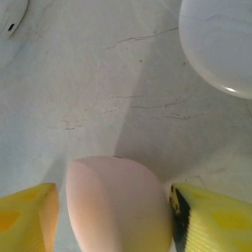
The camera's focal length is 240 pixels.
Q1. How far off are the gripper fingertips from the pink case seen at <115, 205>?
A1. 0.6cm

